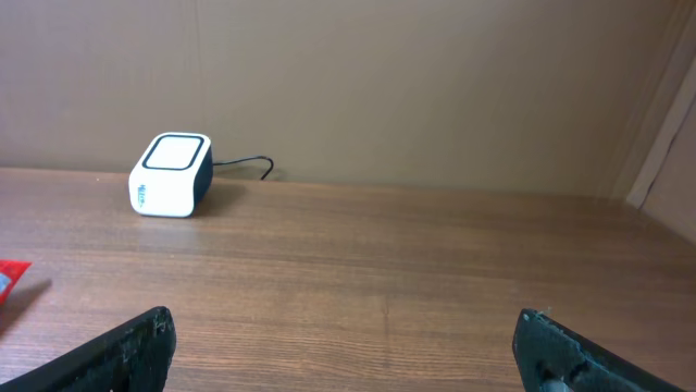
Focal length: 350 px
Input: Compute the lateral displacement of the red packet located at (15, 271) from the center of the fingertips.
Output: 0.318 metres to the left.
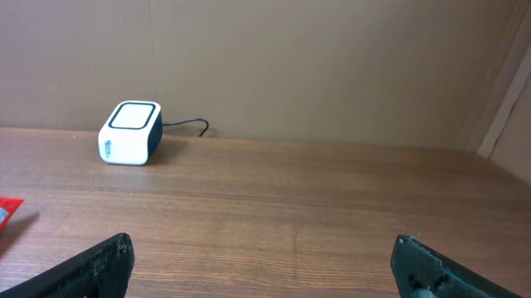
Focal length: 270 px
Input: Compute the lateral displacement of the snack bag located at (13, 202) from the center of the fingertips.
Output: 0.323 metres to the left.
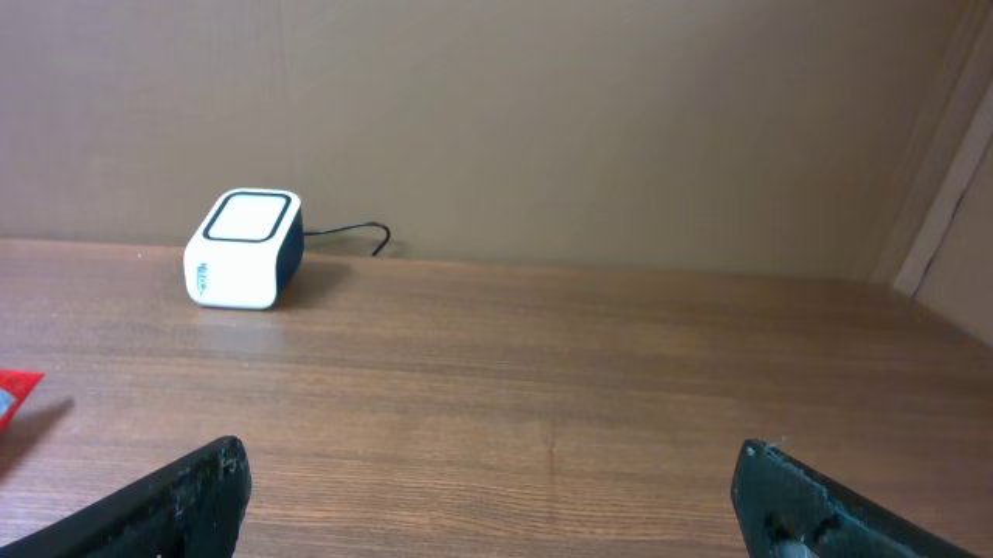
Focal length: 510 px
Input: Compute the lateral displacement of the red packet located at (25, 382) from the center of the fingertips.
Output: 0.319 metres to the left.
